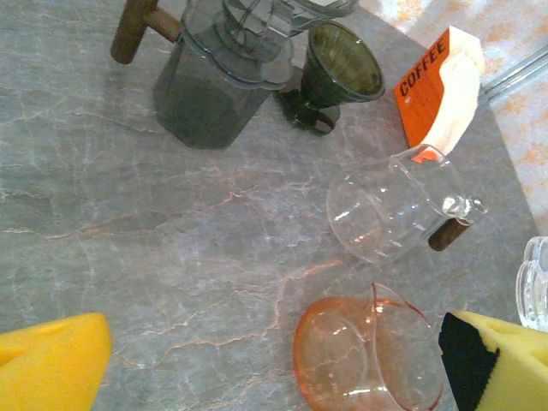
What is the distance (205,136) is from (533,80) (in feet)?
2.78

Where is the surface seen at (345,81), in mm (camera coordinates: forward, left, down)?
(407, -92, -151)

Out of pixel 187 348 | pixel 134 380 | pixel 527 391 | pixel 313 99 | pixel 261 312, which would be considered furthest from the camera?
pixel 313 99

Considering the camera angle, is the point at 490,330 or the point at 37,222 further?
the point at 37,222

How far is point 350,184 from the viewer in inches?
15.88

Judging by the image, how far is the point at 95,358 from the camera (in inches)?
3.49

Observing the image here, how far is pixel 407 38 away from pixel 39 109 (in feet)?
2.25

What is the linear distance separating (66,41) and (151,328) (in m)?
0.25

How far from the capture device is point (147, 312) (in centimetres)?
24.2

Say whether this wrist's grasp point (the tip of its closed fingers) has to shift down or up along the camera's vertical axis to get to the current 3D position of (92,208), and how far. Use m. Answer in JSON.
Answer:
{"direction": "up", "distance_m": 0.033}

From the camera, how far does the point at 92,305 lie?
22.6cm

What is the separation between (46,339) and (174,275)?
0.19 m

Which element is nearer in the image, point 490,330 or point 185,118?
point 490,330

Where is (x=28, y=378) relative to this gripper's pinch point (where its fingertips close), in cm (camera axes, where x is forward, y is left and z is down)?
(-2.7, 4.9, -0.1)

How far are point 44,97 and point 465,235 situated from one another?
550mm

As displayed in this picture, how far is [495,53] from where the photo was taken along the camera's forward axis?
750mm

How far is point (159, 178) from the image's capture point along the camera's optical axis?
0.941 feet

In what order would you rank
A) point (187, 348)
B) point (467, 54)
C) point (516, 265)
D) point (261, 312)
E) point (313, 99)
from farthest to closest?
point (516, 265) → point (467, 54) → point (313, 99) → point (261, 312) → point (187, 348)

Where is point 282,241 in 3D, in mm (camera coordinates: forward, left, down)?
(328, -12, 34)

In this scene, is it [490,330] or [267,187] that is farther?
[267,187]

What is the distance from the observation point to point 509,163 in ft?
2.35

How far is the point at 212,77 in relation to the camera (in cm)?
24.5

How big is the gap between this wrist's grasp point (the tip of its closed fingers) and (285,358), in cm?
21.2

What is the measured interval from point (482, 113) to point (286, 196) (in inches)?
25.00

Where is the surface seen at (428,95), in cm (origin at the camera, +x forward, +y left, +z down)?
(48.7, -23.1, -16.1)

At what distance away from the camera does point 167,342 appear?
241mm

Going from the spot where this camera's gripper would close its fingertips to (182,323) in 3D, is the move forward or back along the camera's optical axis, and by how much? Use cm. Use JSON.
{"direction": "forward", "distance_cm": 15.8}
